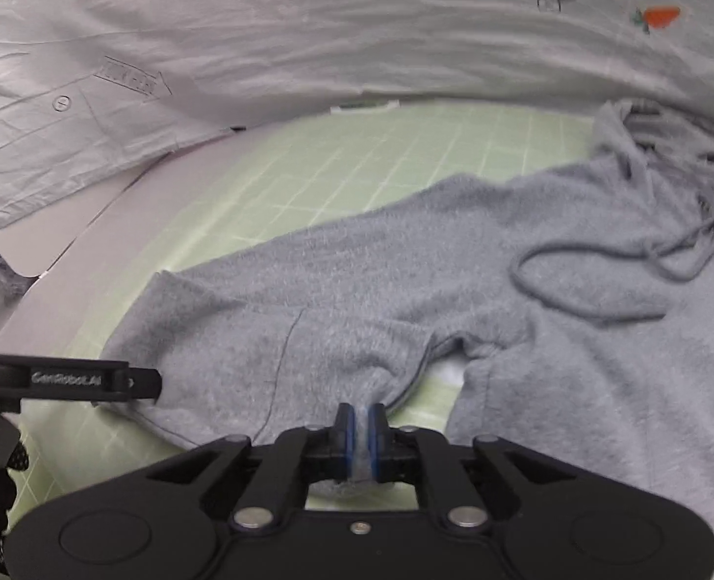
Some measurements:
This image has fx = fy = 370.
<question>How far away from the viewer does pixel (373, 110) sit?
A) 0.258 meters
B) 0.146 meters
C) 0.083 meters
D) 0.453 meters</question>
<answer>D)</answer>
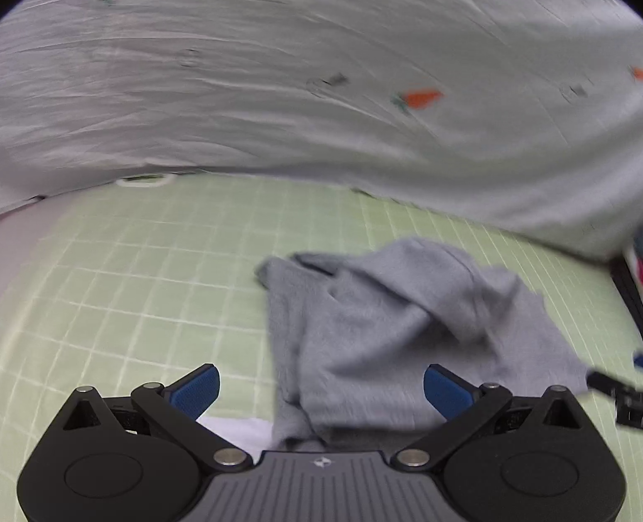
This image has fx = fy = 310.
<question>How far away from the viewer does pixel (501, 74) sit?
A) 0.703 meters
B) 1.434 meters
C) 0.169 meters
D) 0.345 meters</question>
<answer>D)</answer>
